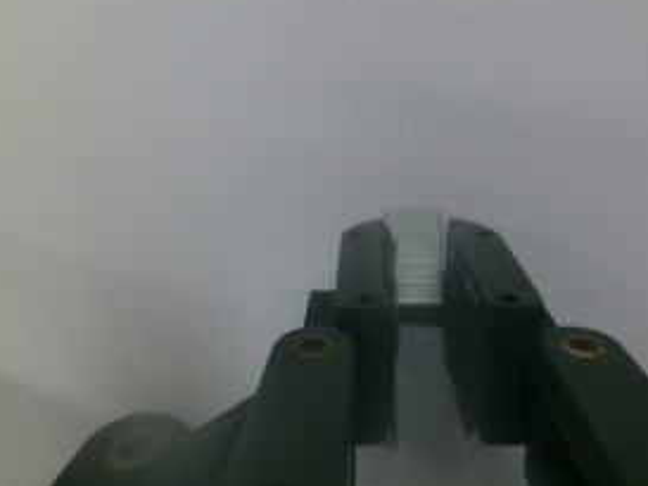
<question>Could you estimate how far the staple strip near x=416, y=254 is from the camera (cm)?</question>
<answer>That's 9.4 centimeters.</answer>
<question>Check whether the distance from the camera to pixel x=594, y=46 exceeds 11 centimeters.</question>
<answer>yes</answer>
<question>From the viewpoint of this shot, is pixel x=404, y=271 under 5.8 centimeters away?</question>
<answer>no</answer>
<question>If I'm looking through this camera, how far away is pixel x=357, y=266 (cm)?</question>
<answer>Looks like 8.4 centimeters.</answer>
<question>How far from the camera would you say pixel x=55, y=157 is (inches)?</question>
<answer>5.7 inches or so.</answer>
